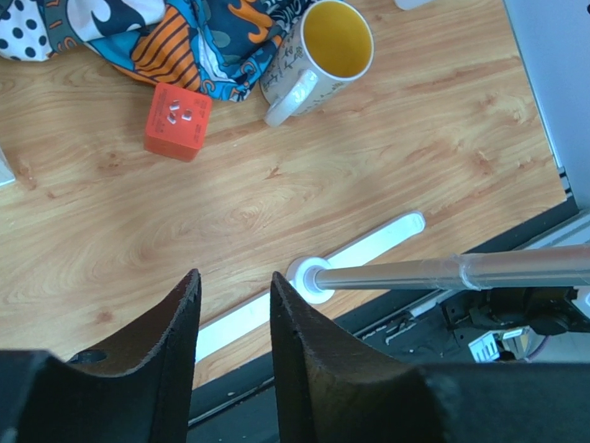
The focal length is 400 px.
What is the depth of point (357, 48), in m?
0.441
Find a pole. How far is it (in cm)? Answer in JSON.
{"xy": [589, 264], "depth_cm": 19.4}
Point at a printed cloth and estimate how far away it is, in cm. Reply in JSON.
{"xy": [194, 44], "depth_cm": 43.4}
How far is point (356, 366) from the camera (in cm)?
6.8
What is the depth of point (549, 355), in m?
0.640
